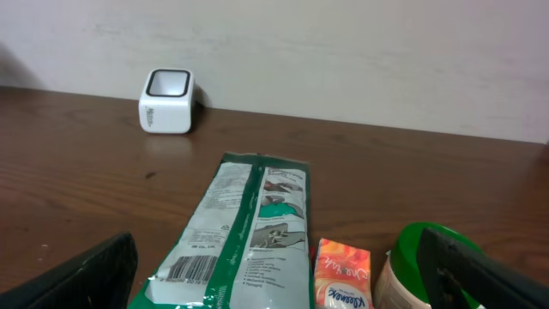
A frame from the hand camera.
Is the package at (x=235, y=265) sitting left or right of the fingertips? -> Left.
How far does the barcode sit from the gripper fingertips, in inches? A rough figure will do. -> 6 inches.
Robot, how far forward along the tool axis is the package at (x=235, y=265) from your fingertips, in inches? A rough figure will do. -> 4 inches.
